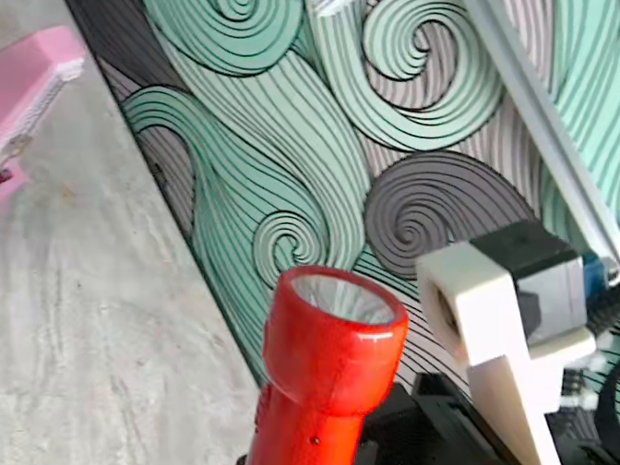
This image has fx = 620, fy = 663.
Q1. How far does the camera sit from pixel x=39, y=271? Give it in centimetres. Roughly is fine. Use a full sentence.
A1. The depth of pixel x=39, y=271 is 55 centimetres.

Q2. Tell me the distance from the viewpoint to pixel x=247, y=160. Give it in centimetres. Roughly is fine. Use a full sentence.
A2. Pixel x=247, y=160 appears at a camera distance of 79 centimetres.

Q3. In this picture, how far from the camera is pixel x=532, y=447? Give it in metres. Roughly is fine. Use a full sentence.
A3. The z-distance from the camera to pixel x=532, y=447 is 0.23 metres.

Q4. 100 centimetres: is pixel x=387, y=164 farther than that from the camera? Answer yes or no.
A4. no

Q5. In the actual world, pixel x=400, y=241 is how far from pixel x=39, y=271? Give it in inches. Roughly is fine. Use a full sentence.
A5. A straight line from pixel x=400, y=241 to pixel x=39, y=271 would be 16 inches long.

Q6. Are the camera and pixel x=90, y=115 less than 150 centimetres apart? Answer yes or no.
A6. yes

